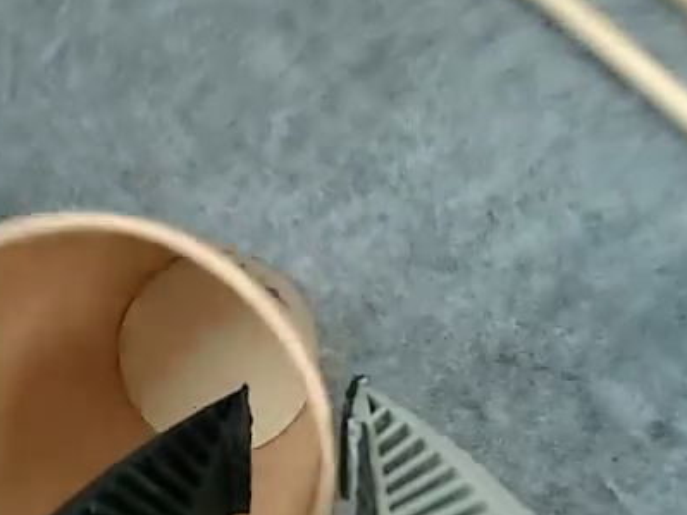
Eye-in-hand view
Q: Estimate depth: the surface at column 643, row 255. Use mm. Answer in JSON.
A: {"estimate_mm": 187}
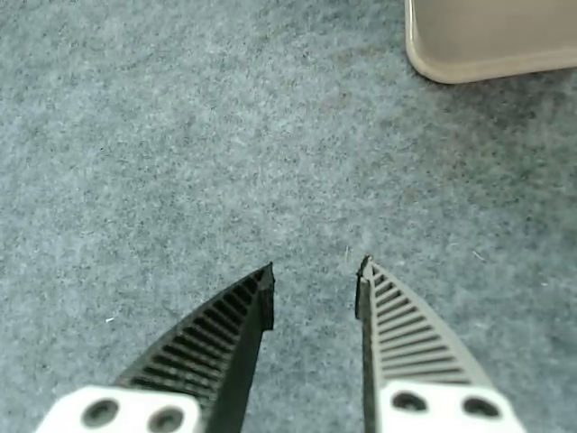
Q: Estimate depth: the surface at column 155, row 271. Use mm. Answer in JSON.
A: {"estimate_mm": 168}
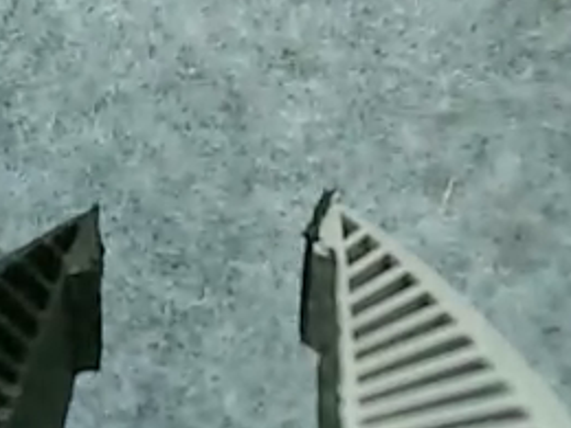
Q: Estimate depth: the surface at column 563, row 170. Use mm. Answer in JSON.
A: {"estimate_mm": 154}
